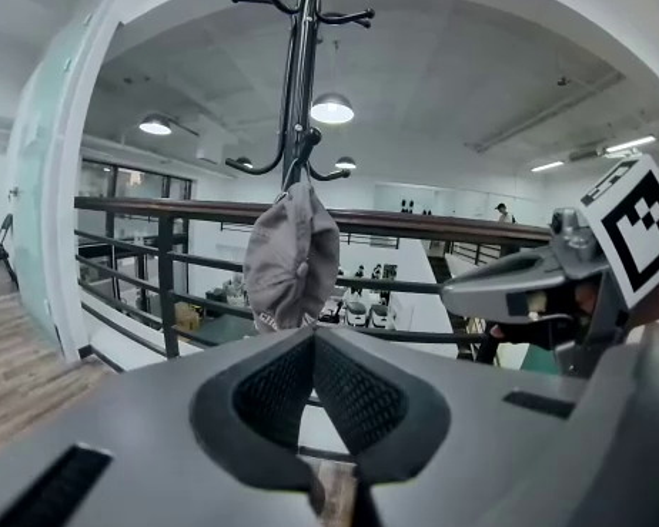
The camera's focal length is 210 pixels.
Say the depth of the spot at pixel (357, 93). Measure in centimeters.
approximately 310.3cm
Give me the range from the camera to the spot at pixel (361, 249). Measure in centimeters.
approximately 627.5cm
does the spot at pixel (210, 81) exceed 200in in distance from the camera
no
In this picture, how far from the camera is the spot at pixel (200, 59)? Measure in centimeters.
approximately 194.2cm
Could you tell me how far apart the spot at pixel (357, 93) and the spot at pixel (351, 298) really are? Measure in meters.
approximately 5.060m
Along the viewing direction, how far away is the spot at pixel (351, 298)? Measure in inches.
approximately 244.0in
